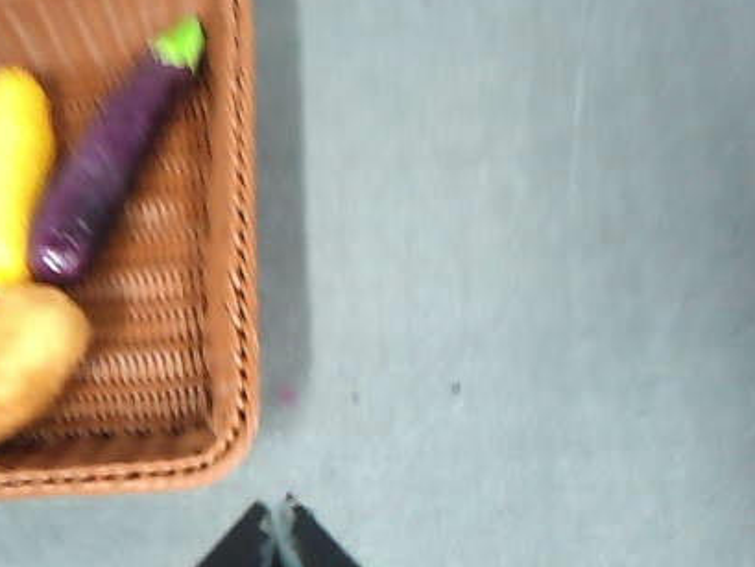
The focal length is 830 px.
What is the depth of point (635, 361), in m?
0.429
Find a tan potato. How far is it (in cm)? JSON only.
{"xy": [8, 364], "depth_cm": 39.6}
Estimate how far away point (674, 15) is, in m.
0.468
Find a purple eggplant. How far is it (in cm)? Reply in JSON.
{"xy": [102, 161], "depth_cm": 43.7}
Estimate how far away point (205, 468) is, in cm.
38.3
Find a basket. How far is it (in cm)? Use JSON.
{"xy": [218, 196], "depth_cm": 43.5}
